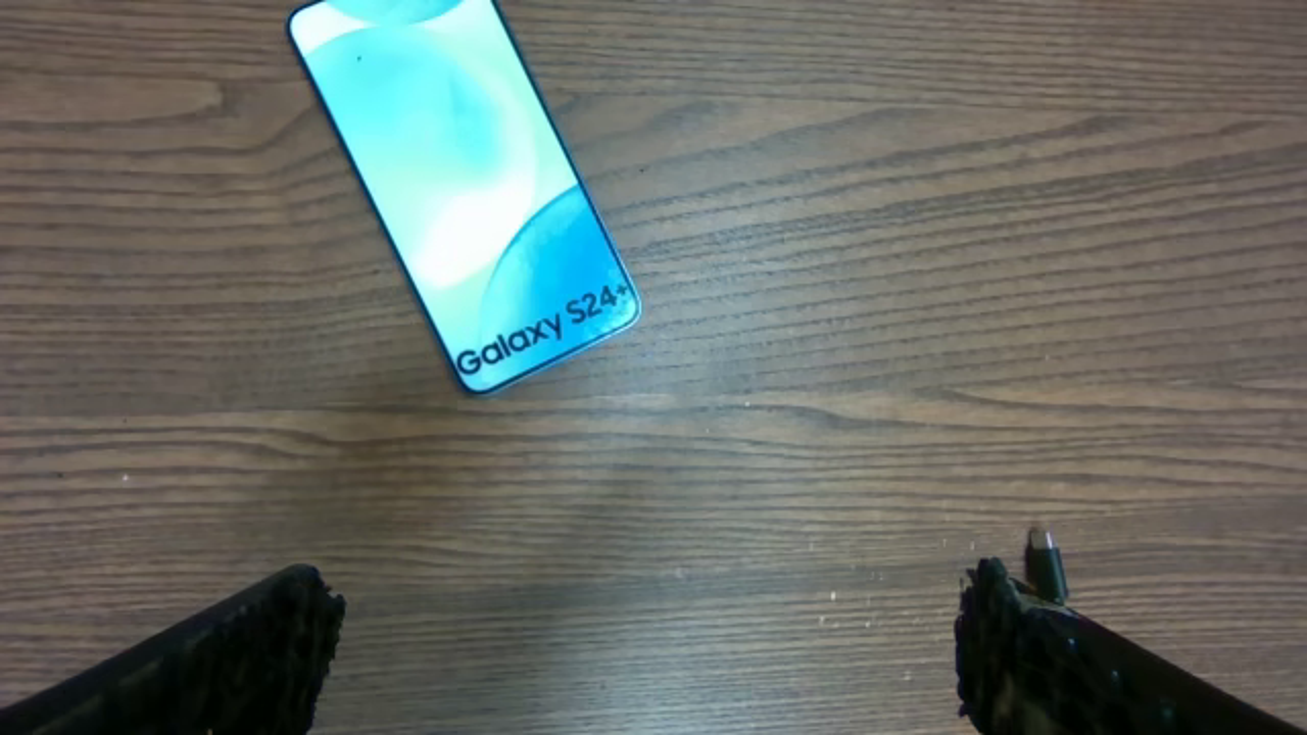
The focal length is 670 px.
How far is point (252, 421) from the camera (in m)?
0.24
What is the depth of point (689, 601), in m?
0.27
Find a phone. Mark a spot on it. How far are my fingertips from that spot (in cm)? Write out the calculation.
Where the fingertips would meet: at (648, 603), depth ~ 9.5 cm
Phone: at (460, 194), depth ~ 24.7 cm
Ahead = object depth - fingertip depth = 24.7 - 9.5 = 15.2 cm
Right of the fingertips ~ -7.2 cm
Down from the fingertips ~ -9.8 cm
Total distance = sqrt(ahead**2 + right**2 + down**2) = sqrt(15.2**2 + (-7.2)**2 + (-9.8)**2) = 19.5 cm
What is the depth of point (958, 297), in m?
0.28
